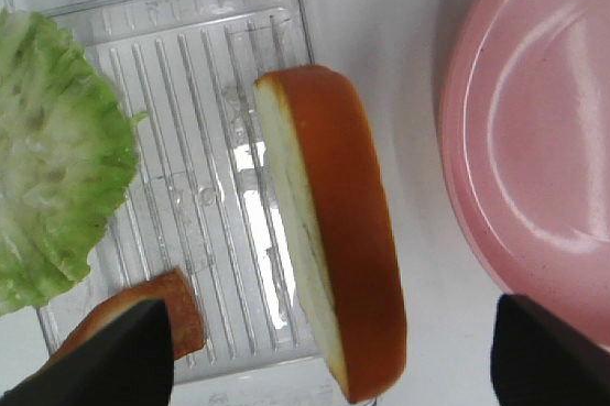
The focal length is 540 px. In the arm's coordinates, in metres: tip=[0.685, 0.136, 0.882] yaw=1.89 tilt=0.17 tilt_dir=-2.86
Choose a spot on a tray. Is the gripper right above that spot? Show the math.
Tray: at (182, 30)
Spot straight below the gripper: (328, 307)
Gap right in the image ≈ -0.069 m
Gap up in the image ≈ 0.080 m
Image right, in the arm's axes = (cos(yaw), sin(yaw)) = (cos(1.89), sin(1.89)) = (-0.314, 0.949)
Image up, in the arm's axes = (-sin(yaw), cos(yaw)) = (-0.949, -0.314)
Move = gap right * image right + gap up * image up = -0.069 * (-0.314, 0.949) + 0.080 * (-0.949, -0.314) = (-0.054, -0.091) m
Target = tip + move = (0.685, 0.136) + (-0.054, -0.091) = (0.631, 0.045) m
Length of the move = sqrt((-0.054)^2 + (-0.091)^2) = 0.106 m
Lined up (within 0.02 m)? 0.106 >= 0.02, so no
